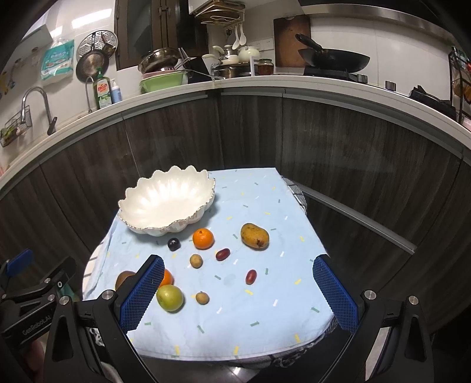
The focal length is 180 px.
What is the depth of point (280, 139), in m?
0.61
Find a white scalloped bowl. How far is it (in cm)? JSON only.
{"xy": [164, 203], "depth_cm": 52.7}
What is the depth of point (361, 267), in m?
0.55
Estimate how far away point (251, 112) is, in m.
0.65
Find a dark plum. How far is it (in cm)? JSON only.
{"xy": [174, 244], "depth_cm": 38.2}
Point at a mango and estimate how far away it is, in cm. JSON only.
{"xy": [254, 236], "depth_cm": 36.2}
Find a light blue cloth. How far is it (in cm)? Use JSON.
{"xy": [265, 318], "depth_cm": 25.3}
